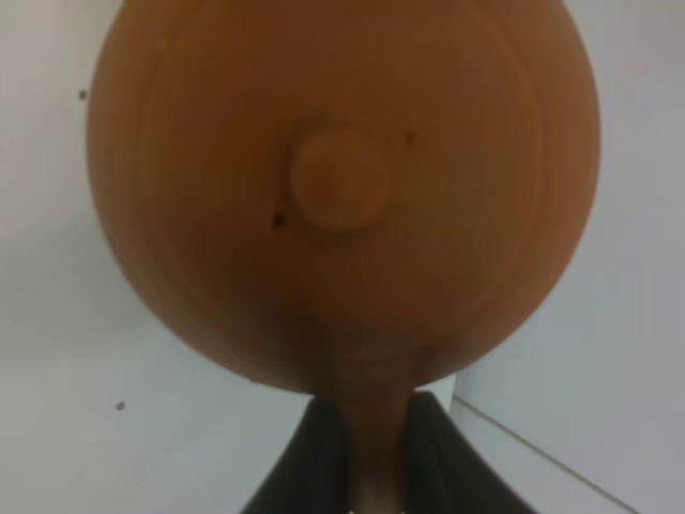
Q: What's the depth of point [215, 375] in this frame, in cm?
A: The camera is 22.5cm from point [215, 375].
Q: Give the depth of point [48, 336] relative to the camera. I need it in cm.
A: Depth: 17.0cm.
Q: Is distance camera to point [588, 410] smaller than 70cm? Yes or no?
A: yes
